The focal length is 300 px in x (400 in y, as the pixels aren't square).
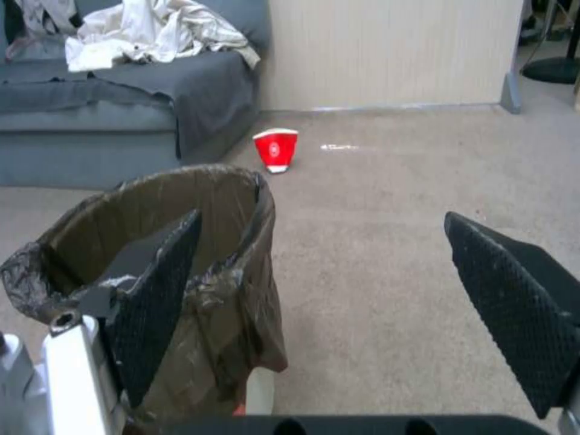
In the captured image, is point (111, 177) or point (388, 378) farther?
point (111, 177)

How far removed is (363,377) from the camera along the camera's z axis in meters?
0.458

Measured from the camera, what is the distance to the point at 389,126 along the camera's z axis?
1269 mm

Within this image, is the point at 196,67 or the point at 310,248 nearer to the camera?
the point at 310,248

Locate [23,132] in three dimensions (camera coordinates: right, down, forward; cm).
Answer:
(-93.5, -22.9, 102.8)

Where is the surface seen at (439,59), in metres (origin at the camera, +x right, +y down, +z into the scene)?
(0.680, -0.548, 1.353)

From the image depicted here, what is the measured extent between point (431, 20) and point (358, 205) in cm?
89.6

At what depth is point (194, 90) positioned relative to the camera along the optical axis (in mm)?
907

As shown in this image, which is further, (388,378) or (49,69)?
(49,69)

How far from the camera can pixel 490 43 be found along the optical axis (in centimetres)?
129.3

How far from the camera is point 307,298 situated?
1.952 ft

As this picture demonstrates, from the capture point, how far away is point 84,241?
328mm

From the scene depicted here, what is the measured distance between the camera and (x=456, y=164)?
0.966 m

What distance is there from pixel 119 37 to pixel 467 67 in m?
1.473

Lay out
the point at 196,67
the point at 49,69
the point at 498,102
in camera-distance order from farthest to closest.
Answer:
the point at 498,102
the point at 49,69
the point at 196,67

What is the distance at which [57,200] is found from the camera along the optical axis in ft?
3.398

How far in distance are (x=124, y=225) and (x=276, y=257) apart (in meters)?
0.375

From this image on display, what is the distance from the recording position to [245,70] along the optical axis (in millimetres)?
1243

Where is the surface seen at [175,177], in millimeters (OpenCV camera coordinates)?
(-159, -44, 410)

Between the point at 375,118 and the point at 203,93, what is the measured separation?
78.7cm

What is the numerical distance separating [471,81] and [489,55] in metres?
0.099

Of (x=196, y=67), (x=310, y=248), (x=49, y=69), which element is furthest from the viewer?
(x=49, y=69)

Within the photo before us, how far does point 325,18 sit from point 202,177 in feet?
3.946
